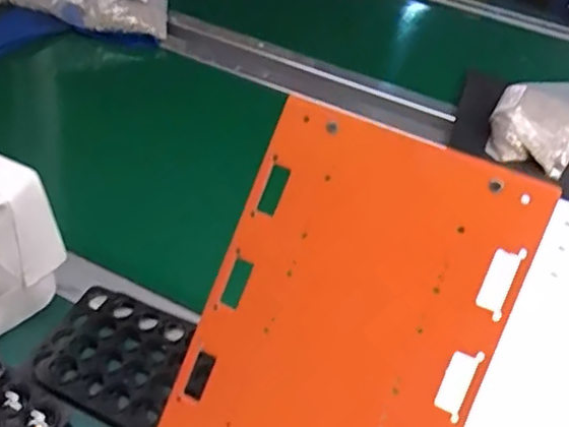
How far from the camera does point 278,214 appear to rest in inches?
14.57

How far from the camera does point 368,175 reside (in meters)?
0.365

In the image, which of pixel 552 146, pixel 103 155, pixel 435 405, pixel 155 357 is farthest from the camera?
pixel 103 155

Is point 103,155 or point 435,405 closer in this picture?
point 435,405

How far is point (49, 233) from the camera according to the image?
472 millimetres

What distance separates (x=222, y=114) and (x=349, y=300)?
79.0cm

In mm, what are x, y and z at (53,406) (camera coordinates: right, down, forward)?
(-153, 127, 415)

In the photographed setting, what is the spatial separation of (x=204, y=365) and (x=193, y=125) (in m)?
0.792

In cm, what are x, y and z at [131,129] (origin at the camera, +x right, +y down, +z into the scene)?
(-26.7, -14.6, 109.9)

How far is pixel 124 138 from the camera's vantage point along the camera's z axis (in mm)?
1116

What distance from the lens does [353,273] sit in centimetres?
36.4

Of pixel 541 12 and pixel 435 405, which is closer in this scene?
pixel 435 405

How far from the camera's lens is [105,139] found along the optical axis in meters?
1.105

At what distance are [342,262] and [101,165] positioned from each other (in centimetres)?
85.9

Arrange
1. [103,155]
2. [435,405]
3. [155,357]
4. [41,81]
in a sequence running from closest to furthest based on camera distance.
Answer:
[435,405], [155,357], [41,81], [103,155]

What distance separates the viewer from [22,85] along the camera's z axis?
3.010 ft

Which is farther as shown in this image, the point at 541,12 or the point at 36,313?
the point at 541,12

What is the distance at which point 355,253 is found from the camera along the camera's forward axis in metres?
0.364

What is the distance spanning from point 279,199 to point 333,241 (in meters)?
0.041

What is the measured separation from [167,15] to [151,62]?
0.078m

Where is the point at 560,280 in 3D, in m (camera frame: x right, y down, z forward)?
(0.266, 0.064, 0.614)

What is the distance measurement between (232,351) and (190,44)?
2.085ft

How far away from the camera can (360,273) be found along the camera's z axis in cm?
36.3
